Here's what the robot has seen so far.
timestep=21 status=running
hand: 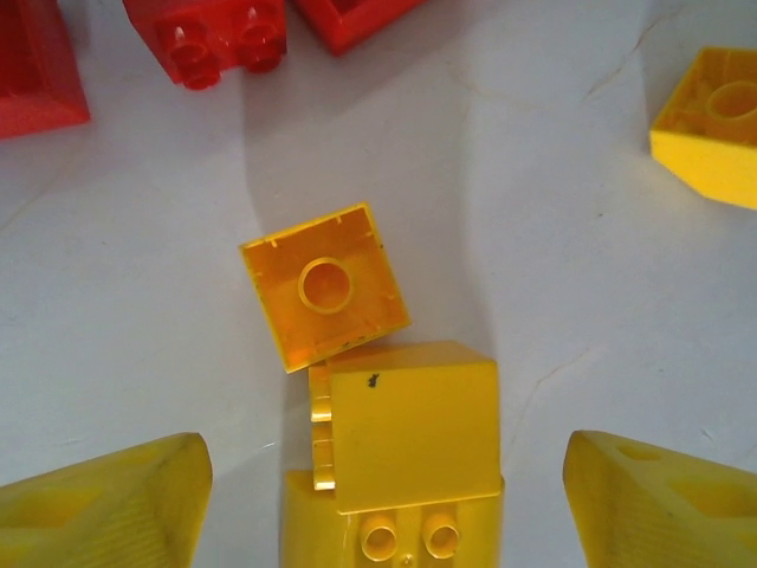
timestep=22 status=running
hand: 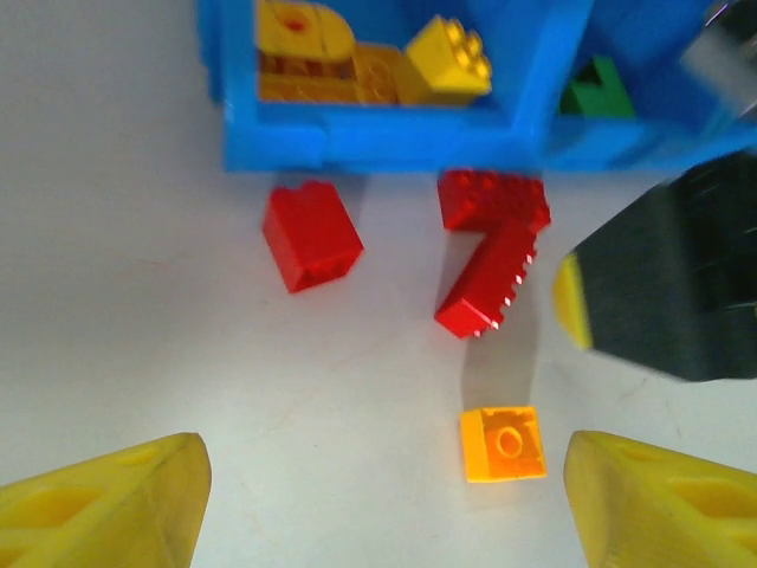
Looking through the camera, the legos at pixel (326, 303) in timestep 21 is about 11.0 centimeters away.
